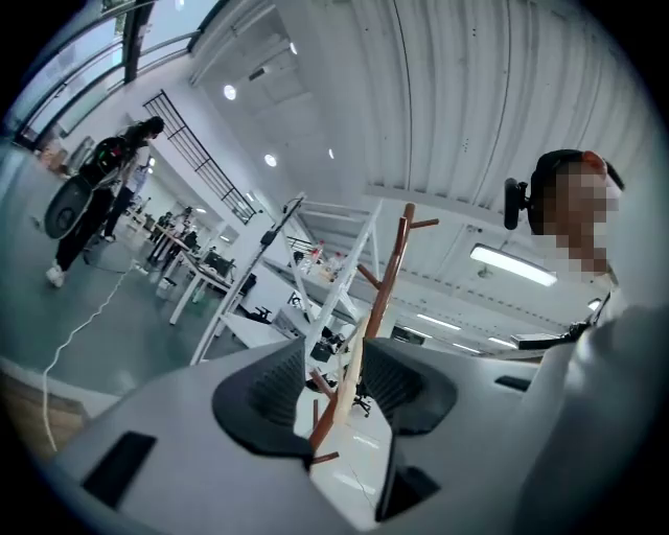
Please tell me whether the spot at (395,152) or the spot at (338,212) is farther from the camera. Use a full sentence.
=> As for the spot at (395,152) and the spot at (338,212), the farther away is the spot at (395,152).
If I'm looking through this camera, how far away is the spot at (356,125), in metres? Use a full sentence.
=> The spot at (356,125) is at a depth of 1.21 metres.
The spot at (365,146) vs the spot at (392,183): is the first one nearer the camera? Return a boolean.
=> True
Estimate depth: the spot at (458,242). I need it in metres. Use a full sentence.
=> The camera is separated from the spot at (458,242) by 1.87 metres.
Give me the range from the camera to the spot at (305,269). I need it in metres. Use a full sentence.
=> The z-distance from the camera to the spot at (305,269) is 0.85 metres.
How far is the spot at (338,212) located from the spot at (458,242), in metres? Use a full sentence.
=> Between the spot at (338,212) and the spot at (458,242), the distance is 1.95 metres.
